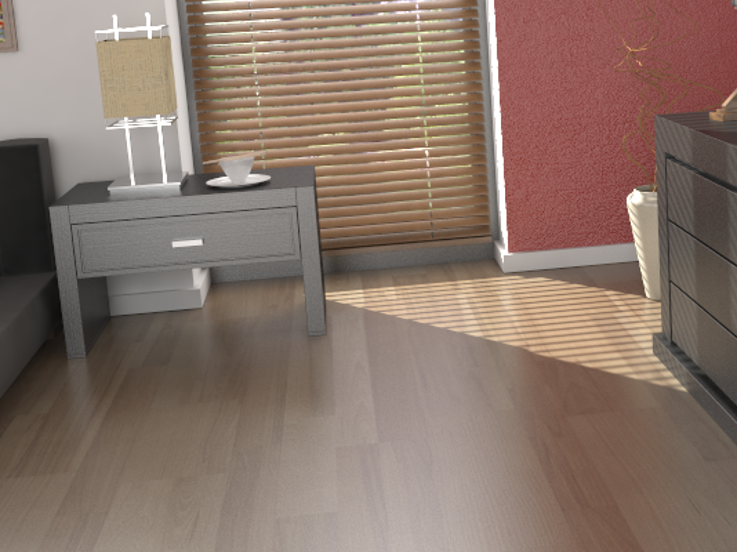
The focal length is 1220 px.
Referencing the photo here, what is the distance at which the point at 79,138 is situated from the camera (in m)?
3.76

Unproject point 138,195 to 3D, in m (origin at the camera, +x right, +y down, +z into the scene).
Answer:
(-0.63, -0.22, 3.44)

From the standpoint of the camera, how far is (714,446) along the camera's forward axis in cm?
244

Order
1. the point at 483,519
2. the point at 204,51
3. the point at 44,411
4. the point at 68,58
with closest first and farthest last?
the point at 483,519
the point at 44,411
the point at 68,58
the point at 204,51

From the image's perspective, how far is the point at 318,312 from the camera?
11.3 feet

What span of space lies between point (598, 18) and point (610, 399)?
1.55 meters

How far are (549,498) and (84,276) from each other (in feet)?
5.33

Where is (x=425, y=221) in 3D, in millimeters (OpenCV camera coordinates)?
(195, -185, 4159)

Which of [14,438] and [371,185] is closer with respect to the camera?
[14,438]

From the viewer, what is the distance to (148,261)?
341cm

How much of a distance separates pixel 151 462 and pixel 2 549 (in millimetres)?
409

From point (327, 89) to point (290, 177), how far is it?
0.58 m

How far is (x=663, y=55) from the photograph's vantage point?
3864mm

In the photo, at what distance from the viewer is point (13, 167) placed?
3.59 meters

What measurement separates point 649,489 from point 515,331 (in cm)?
110

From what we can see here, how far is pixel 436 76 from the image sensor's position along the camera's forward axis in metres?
4.04

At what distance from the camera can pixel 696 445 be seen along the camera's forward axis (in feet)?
8.07

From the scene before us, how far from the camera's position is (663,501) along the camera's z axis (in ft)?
7.29

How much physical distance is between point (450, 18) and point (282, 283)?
1036mm

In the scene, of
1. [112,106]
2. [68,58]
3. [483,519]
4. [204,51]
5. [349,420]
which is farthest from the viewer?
[204,51]

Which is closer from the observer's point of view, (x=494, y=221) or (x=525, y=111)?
(x=525, y=111)

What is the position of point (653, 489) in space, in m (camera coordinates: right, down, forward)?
(0.53, 0.40, 2.28)
